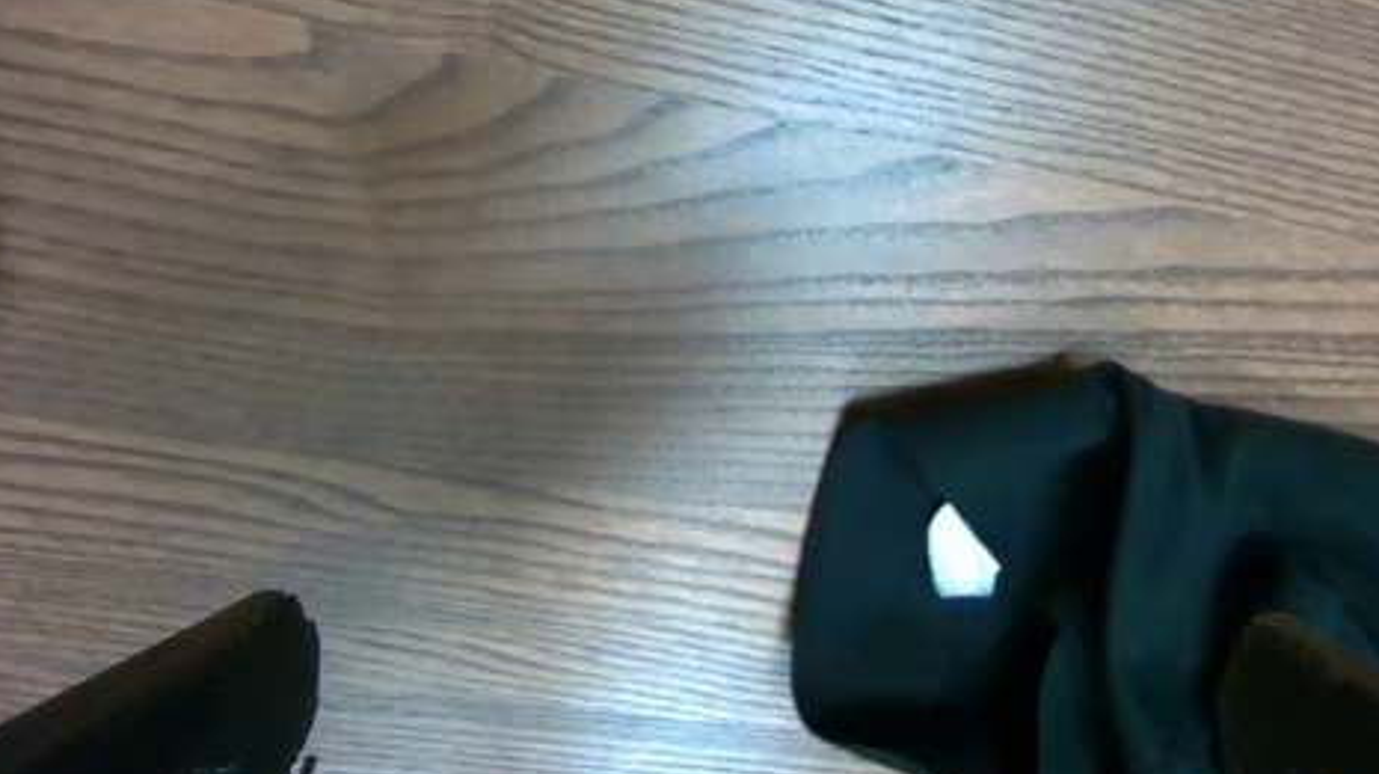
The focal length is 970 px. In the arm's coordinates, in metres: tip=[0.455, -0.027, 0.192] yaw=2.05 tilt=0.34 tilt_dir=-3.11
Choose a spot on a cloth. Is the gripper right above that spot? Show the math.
Cloth: pixel (1172, 514)
Spot straight below the gripper: (674, 324)
Offset right in the picture ≈ 0.163 m
Offset up in the picture ≈ -0.064 m
Picture right, in the arm's axes = (cos(yaw), sin(yaw)) = (cos(2.05), sin(2.05)) = (-0.461, 0.887)
Picture up, in the arm's axes = (-sin(yaw), cos(yaw)) = (-0.887, -0.461)
Move = offset right × picture right + offset up × picture up = 0.163 × (-0.461, 0.887) + (-0.064) × (-0.887, -0.461) = (-0.018, 0.174) m
Goal = tip + move = (0.455, -0.027) + (-0.018, 0.174) = (0.437, 0.147) m
Length of the move = √((-0.018)² + 0.174²) = 0.175 m
Lined up (within 0.02 m)? 0.175 ≥ 0.02, so no
